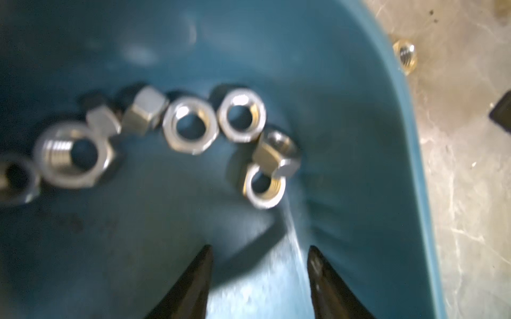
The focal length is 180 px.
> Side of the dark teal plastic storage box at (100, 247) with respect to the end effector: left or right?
left
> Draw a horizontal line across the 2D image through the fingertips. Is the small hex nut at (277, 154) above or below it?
above
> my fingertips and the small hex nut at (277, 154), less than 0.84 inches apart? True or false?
false
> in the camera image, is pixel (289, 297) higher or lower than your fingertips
lower
